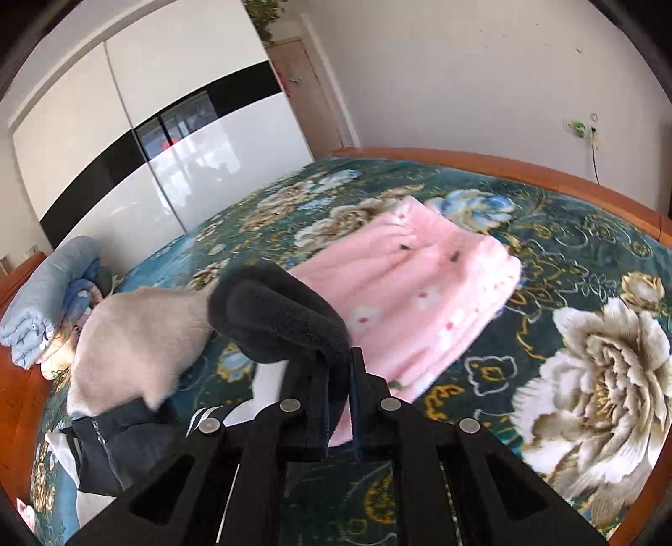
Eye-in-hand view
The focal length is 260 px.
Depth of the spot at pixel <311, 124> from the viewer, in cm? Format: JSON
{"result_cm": 286.8}
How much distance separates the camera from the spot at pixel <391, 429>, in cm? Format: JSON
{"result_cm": 7.0}
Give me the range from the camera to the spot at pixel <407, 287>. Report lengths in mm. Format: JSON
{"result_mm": 226}
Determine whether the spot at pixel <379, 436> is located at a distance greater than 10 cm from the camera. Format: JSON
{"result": false}
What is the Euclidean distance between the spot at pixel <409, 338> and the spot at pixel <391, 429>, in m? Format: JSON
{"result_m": 0.132}
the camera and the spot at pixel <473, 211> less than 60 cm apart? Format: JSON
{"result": true}
